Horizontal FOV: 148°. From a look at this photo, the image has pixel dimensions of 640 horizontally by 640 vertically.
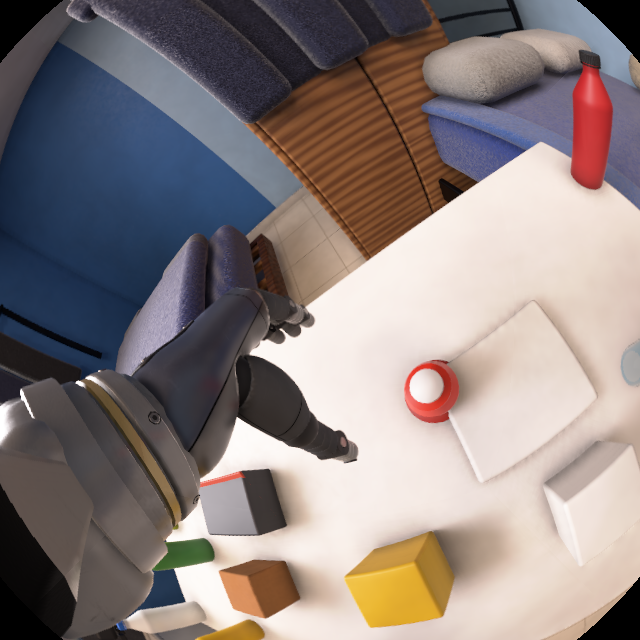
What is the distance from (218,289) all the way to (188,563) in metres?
1.045

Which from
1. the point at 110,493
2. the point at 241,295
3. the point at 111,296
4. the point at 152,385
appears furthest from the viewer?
the point at 111,296

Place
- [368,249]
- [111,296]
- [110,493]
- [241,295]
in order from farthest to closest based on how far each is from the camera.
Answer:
[111,296] > [368,249] > [241,295] > [110,493]

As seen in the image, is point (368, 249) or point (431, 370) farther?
point (368, 249)

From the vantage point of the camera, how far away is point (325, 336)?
372 millimetres

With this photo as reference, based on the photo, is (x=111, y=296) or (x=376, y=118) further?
(x=111, y=296)

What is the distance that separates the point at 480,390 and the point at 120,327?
2.713 meters

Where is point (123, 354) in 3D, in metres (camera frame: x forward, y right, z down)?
(1.357, -1.395, 0.245)

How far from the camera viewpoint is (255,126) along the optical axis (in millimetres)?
580

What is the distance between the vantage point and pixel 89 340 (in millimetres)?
1509

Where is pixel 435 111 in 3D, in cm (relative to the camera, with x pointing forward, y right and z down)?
(56.9, 39.7, -71.7)

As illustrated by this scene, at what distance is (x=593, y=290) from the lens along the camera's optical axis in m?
0.164

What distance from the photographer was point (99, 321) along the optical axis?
1.687 metres

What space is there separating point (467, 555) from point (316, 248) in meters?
1.641

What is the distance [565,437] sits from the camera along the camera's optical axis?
0.470ft

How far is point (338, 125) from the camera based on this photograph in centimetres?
63.4

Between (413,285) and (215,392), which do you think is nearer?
(215,392)

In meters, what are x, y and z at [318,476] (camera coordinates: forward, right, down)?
(0.289, -0.002, 0.212)

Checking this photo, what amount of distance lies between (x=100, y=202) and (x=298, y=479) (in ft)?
7.782

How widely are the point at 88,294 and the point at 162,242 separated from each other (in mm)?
986

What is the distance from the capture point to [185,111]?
3.662 feet

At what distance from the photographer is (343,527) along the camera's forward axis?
0.782 ft

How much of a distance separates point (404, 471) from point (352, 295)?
0.839 ft
